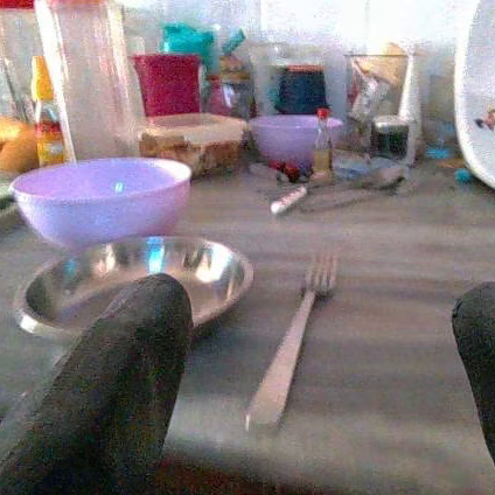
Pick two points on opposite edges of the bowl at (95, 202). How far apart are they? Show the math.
Physical size ~ 12.9 cm
Endpoints: (22, 215), (189, 186)
Apparent size = sqrt((189 - 22)**2 + (215 - 186)**2) = 169 px
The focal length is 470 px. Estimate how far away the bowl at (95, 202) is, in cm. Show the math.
Depth = focal length * physical size / apparent size = 470 * 12.9 / 169 = 35.9 cm
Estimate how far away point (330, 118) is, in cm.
69.9
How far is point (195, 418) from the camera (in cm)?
22.5
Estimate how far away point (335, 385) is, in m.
0.24
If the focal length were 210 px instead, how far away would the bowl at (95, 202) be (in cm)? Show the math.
Depth = focal length * physical size / apparent size = 210 * 12.9 / 169 = 16.0 cm
